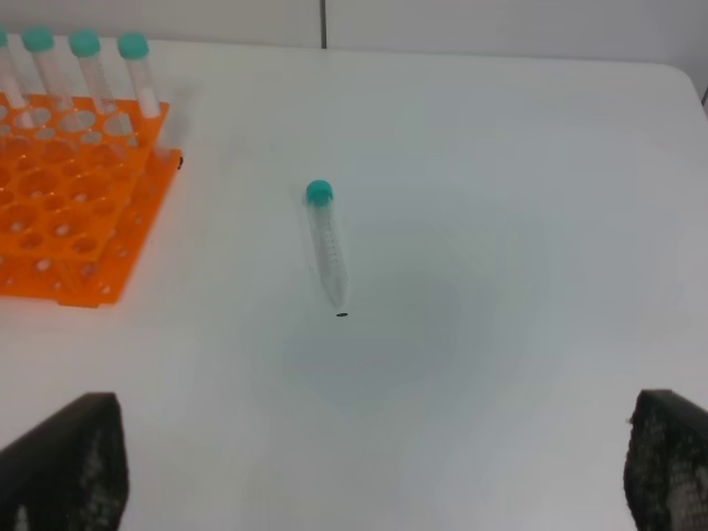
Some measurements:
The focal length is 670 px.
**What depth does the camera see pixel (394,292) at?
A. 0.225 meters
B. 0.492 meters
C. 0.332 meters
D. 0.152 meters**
B. 0.492 meters

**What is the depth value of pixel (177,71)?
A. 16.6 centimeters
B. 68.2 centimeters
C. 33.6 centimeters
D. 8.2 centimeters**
B. 68.2 centimeters

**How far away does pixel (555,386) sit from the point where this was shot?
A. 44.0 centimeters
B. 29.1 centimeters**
A. 44.0 centimeters

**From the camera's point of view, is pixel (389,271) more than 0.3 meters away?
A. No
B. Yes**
B. Yes

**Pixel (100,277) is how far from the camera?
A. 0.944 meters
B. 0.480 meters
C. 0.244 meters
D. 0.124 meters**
B. 0.480 meters

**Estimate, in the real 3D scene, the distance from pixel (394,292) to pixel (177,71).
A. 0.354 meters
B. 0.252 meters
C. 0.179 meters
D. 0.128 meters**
A. 0.354 meters

